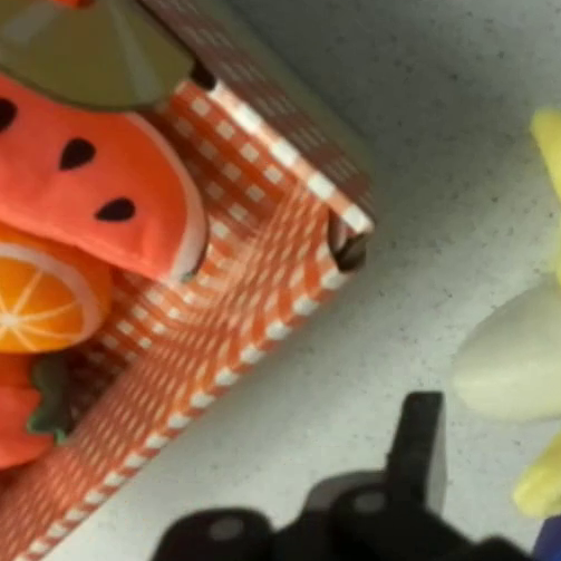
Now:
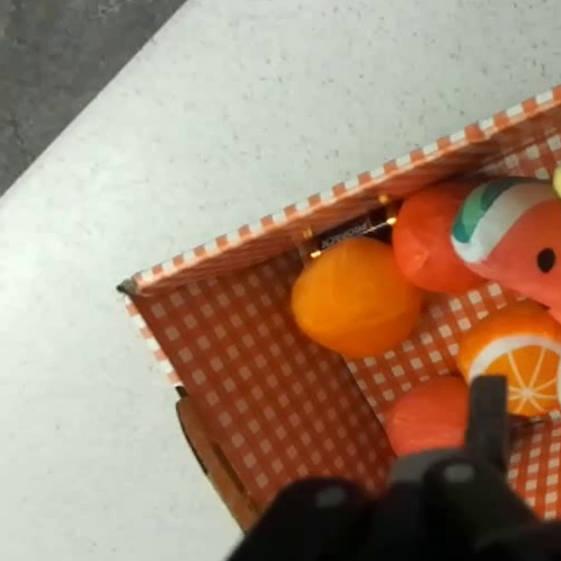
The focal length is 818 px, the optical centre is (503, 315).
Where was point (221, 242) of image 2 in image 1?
out of view
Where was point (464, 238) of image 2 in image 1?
out of view
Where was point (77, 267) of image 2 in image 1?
out of view
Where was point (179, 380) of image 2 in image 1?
out of view
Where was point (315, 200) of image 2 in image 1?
out of view
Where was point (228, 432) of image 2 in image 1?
out of view
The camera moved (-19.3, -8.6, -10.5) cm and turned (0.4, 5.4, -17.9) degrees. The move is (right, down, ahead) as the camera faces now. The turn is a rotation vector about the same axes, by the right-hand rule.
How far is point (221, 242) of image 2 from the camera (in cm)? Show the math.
In image 1: out of view, so can't triangulate
Depth by eye ≈ 30.7 cm
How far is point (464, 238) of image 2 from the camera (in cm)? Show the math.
In image 1: out of view, so can't triangulate
Depth by eye ≈ 29.4 cm
